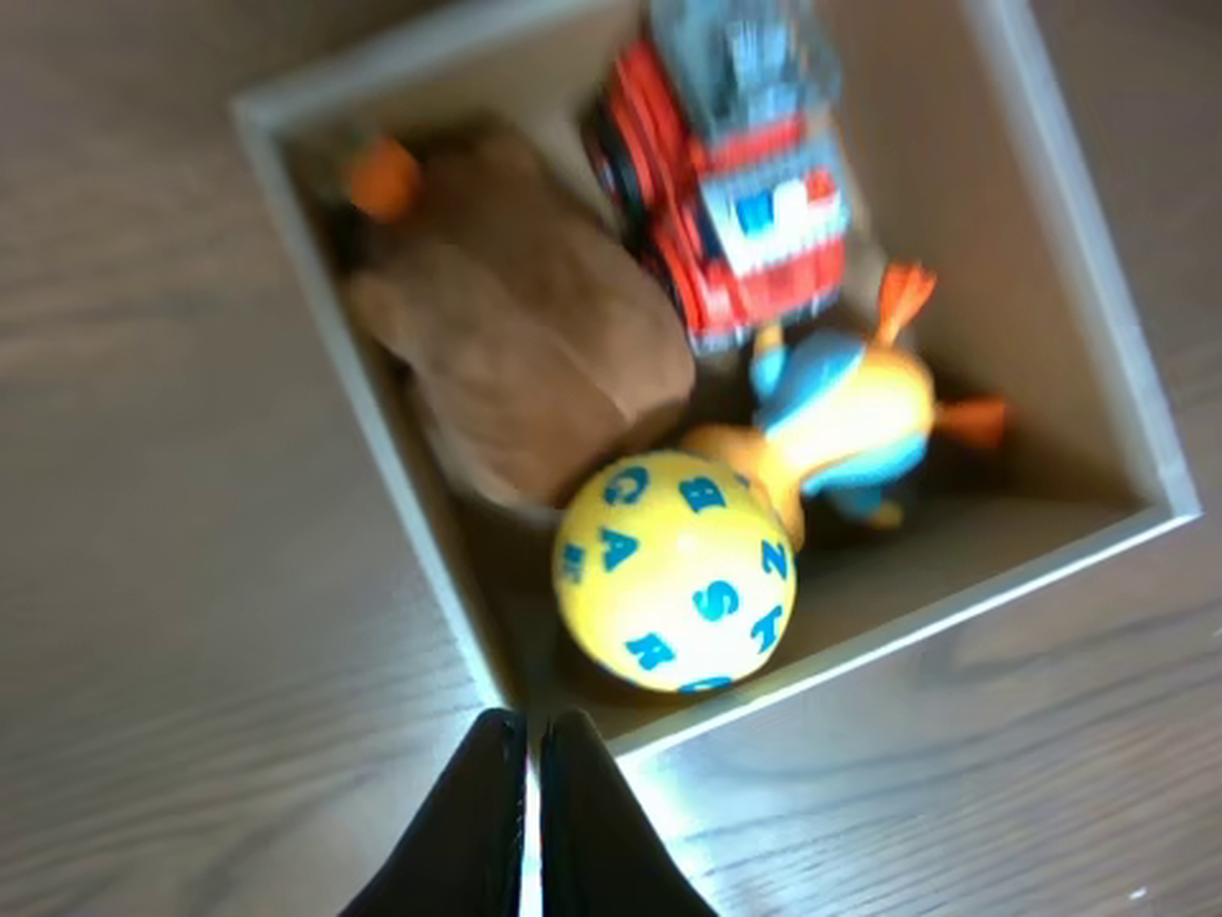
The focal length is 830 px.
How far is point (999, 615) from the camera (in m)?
0.319
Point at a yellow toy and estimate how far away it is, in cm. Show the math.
Location: (675, 574)
Edges: (558, 534), (787, 610)
Size in pixels = √((787 - 558)² + (610 - 534)²) = 241 px
Actual size ≈ 6.1 cm
Distance from the camera = focal length · actual size / size in pixels = 830 · 6.1 / 241 = 21.0 cm
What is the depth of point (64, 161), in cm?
29.3
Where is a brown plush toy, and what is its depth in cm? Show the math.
Location: (500, 294)
Edges: (420, 179), (607, 456)
Size in pixels = √((607 - 420)² + (456 - 179)²) = 334 px
Actual size ≈ 9.5 cm
Distance from the camera = focal length · actual size / size in pixels = 830 · 9.5 / 334 = 23.6 cm
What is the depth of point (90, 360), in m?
0.298
